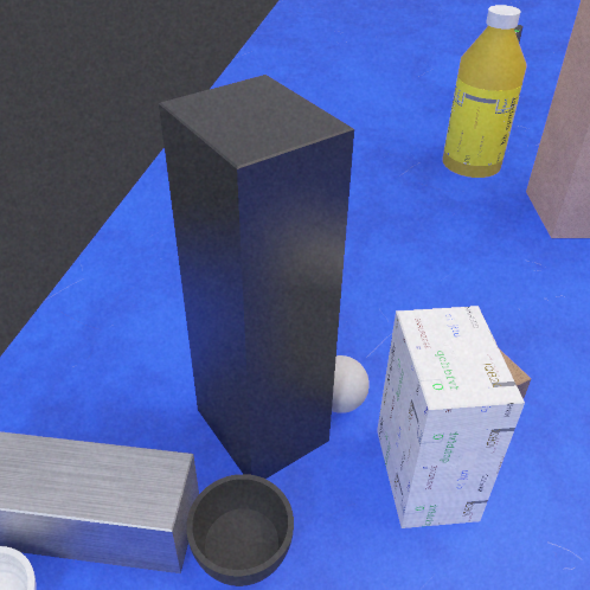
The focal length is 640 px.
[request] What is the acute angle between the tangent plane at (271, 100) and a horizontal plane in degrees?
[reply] 0
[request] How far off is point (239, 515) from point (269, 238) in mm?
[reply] 194
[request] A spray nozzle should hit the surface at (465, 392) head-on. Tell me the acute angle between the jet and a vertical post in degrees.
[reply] 0
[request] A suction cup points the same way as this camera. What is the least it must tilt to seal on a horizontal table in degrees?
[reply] 48
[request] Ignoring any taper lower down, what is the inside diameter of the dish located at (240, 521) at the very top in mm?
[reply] 55
